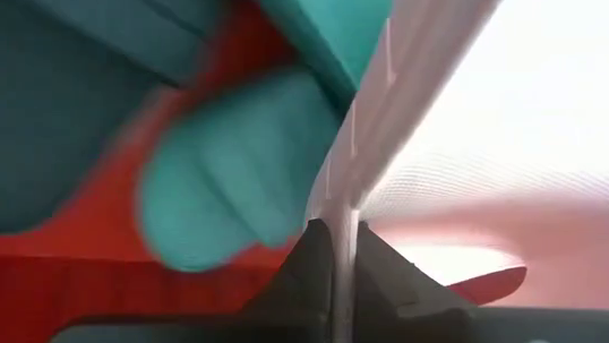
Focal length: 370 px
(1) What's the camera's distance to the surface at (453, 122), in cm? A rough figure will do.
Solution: Close to 13 cm.
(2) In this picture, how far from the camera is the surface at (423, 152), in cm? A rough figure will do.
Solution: The surface at (423, 152) sits about 14 cm away.
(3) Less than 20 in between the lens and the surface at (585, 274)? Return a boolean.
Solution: true
